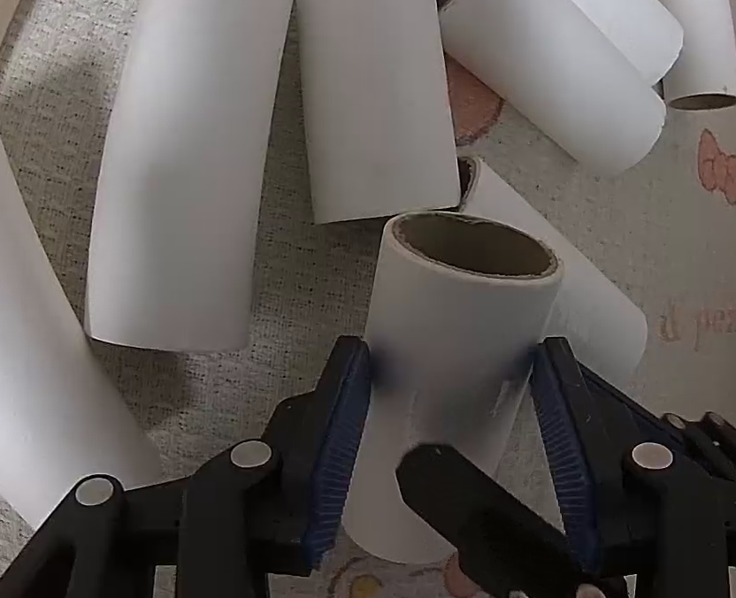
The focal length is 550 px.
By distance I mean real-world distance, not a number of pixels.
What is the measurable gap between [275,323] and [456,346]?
69 millimetres

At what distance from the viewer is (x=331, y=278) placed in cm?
16.9

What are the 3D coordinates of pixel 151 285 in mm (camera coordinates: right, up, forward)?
(-48, 2, 114)

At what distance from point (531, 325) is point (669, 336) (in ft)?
0.587

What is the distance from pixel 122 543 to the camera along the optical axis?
0.238 feet

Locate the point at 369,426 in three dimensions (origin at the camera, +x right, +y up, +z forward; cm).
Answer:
(0.0, -3.0, 12.7)

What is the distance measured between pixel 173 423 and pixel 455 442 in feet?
0.269

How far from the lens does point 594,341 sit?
17.3 centimetres

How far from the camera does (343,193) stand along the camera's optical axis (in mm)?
138

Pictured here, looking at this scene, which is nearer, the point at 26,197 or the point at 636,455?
the point at 636,455

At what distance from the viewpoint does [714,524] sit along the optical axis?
0.197 feet

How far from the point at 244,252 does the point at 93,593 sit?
8.7cm

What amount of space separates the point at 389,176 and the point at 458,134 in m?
0.064

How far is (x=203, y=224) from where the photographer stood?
119 mm

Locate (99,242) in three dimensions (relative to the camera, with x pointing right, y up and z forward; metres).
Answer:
(-0.062, 0.010, 0.114)

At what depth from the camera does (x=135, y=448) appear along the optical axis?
12.1 cm

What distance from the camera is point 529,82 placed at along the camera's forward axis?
17.0cm

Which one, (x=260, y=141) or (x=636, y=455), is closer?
(x=636, y=455)

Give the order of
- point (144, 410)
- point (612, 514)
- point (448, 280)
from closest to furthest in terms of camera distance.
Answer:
point (612, 514) < point (448, 280) < point (144, 410)

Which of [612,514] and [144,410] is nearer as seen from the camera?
[612,514]

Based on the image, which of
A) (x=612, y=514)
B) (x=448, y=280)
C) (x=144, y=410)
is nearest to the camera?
(x=612, y=514)

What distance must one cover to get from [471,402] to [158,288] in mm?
72

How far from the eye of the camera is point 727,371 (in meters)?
0.273
